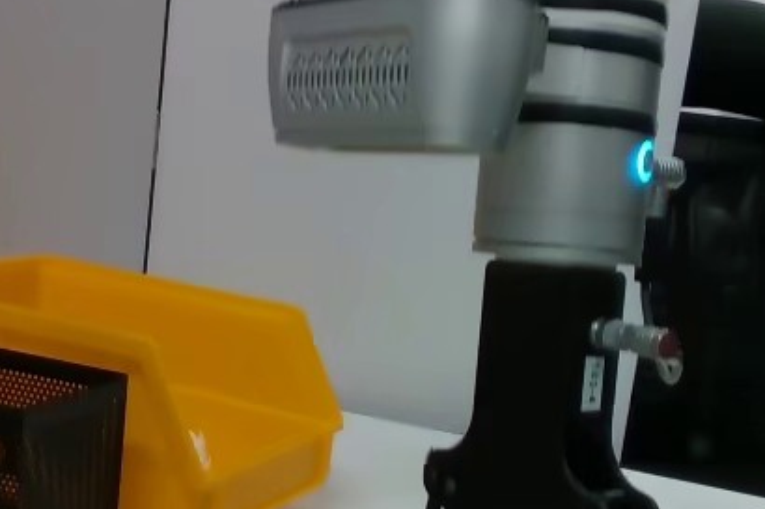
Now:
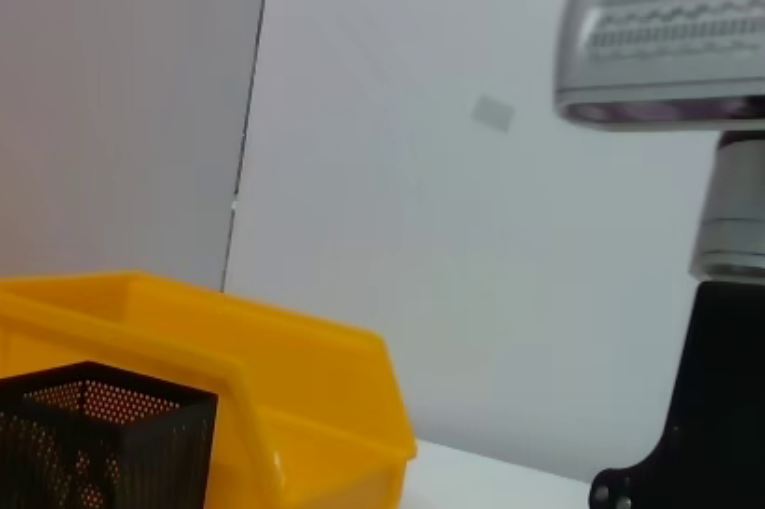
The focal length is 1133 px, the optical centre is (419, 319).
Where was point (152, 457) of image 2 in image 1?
[59, 441]
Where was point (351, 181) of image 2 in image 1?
[269, 154]
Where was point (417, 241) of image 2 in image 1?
[339, 212]
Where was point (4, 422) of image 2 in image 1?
out of view
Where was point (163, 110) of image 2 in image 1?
[68, 88]
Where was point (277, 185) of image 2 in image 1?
[193, 161]
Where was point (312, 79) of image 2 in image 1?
[224, 51]
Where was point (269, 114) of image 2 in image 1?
[181, 89]
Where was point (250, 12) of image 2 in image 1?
out of view
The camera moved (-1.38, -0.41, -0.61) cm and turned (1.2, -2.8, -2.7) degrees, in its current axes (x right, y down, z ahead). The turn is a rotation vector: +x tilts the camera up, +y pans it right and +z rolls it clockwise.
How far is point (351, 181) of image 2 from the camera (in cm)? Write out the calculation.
Match in image 1: (269, 154)
Lens distortion: small
With the camera's turn undone = (269, 154) rotated by (-1.2, 2.8, 2.7) degrees = (333, 173)
Parallax in x = 333 - 351 = -18 px
Pixels from centre = 333 - 419 = -86 px
Depth = (focal length * move right - pixels from centre * move ahead) / parallax = (1133 * (-1.38) - (-86) * (-0.61)) / (-18) = (-1563.54 - 52.46) / (-18) = -1616 / (-18) = 89.8 cm
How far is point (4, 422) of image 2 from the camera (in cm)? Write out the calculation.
Match in image 1: out of view, so can't triangulate
Depth by eye: about 45.6 cm
